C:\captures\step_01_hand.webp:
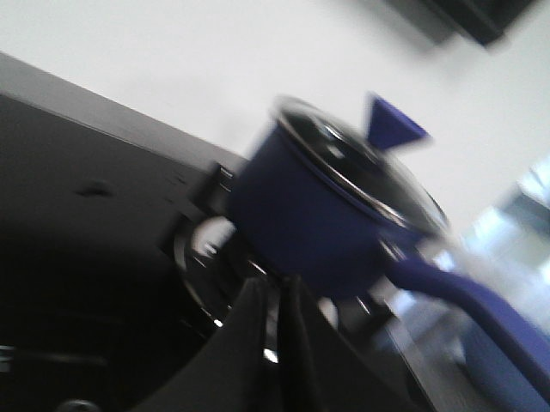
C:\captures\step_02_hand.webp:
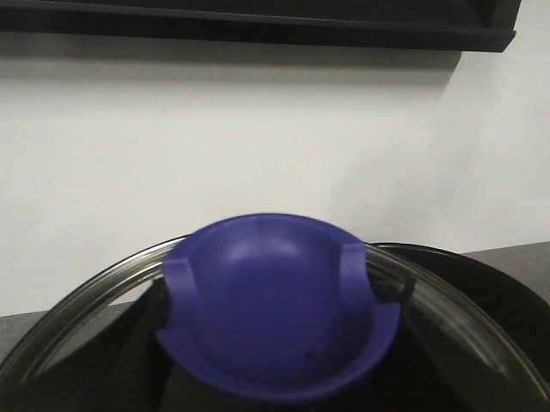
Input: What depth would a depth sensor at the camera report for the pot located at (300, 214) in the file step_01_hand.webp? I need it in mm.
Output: 275
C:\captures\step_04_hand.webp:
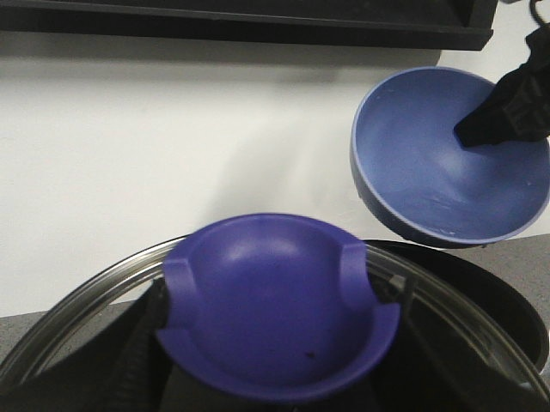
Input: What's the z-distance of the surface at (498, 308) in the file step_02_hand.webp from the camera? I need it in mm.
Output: 339
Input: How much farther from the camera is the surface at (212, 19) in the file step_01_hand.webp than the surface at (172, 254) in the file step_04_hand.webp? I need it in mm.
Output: 384
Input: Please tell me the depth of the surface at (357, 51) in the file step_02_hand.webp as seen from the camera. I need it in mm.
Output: 493
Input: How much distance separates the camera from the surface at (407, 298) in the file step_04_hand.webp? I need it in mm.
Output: 95
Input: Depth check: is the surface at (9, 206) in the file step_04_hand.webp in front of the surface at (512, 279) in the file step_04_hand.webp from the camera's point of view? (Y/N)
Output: Y
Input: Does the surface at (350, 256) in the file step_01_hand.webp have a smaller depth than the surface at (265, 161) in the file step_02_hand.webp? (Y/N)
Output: Y
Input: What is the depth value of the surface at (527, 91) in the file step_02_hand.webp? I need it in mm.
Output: 577
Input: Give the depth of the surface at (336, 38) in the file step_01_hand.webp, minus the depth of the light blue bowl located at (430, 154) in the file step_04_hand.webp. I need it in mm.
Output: 199
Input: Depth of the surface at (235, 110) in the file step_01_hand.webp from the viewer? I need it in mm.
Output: 566
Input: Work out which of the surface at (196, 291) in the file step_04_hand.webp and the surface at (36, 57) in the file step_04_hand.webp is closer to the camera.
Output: surface at (196, 291) in the file step_04_hand.webp
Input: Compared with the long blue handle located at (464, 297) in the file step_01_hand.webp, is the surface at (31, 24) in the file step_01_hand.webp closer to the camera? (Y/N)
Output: N
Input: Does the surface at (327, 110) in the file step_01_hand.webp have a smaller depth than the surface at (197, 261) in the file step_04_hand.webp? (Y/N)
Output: N
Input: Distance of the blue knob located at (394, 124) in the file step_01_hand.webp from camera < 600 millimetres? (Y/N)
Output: Y
